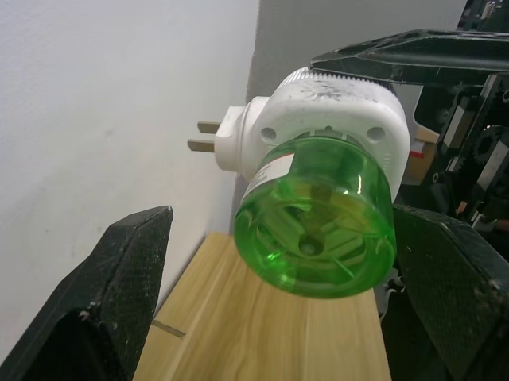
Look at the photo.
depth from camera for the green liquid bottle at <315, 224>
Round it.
8 cm.
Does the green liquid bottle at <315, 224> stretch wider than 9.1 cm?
Nope.
